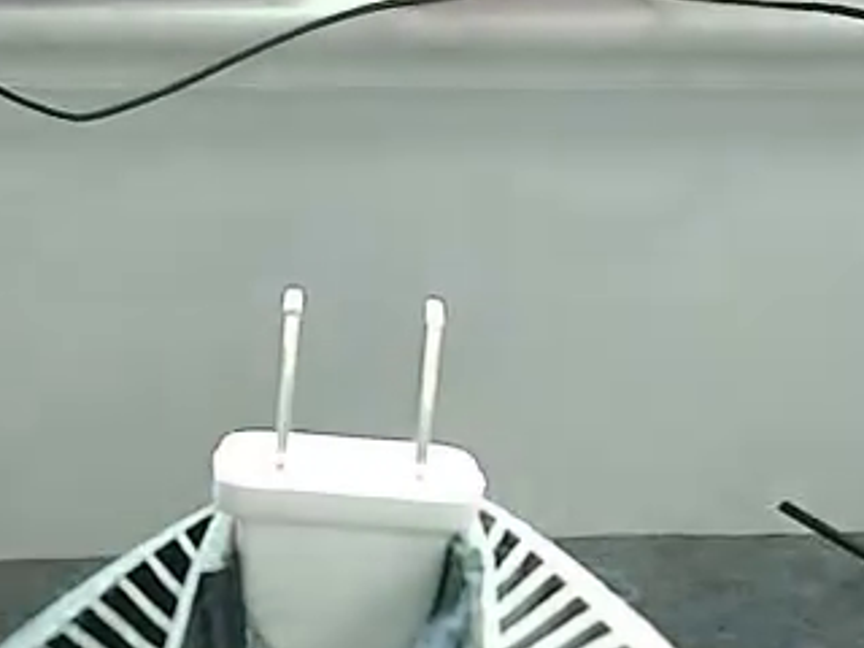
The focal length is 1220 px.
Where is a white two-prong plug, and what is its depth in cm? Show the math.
Position in the image: (346, 519)
Endpoints: (219, 509), (432, 593)
Apparent size = √((432 − 219)² + (593 − 509)²) = 229 px
True size ≈ 2.4 cm
Depth = focal length × true size ÷ apparent size = 1220 × 2.4 ÷ 229 = 12.8 cm
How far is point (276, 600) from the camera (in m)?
0.130
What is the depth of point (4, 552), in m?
0.550
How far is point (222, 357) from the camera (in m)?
0.487
